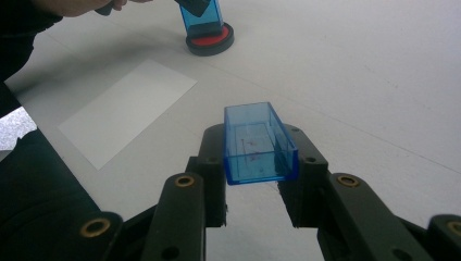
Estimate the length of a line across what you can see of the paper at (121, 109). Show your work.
Actual size: about 14.7 cm
Edge pixels: (78, 148), (168, 68)
Size in the image = sqrt((168 - 78)^2 + (148 - 68)^2) = 120 px
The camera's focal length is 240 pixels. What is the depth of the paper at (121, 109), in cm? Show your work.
Distance from the camera = focal length * actual size / size in the image = 240 * 14.7 / 120 = 29.4 cm
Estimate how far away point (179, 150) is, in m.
0.235
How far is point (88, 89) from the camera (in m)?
0.322
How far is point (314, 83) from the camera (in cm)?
25.8
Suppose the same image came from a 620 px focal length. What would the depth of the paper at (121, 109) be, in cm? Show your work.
Distance from the camera = focal length * actual size / size in the image = 620 * 14.7 / 120 = 76.0 cm
